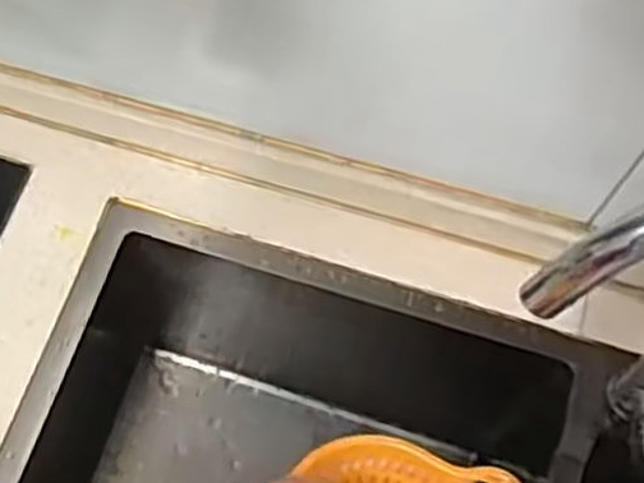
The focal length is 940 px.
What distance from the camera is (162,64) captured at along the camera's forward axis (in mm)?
827

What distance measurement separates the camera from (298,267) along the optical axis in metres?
0.800

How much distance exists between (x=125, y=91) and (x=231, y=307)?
241 mm

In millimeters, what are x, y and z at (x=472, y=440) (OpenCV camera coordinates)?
(135, 191, 933)

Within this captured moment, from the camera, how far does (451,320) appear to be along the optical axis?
31.51 inches

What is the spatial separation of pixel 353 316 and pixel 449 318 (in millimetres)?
166

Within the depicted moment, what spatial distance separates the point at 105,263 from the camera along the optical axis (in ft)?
2.548

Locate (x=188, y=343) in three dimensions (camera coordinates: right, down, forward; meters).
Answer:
(-0.137, 0.103, 0.936)

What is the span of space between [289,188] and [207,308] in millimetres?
180

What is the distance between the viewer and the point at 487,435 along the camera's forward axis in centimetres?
92.4

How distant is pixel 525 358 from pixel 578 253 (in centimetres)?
41.3

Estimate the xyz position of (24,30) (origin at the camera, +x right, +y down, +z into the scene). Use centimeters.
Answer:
(-25.9, -18.4, 80.0)

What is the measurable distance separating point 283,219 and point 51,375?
0.778 ft

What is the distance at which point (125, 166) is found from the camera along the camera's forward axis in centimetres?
83.0

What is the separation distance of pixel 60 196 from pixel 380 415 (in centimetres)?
38.8

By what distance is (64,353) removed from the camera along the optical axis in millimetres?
729

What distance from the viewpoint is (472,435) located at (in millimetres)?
931

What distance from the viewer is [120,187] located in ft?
2.682
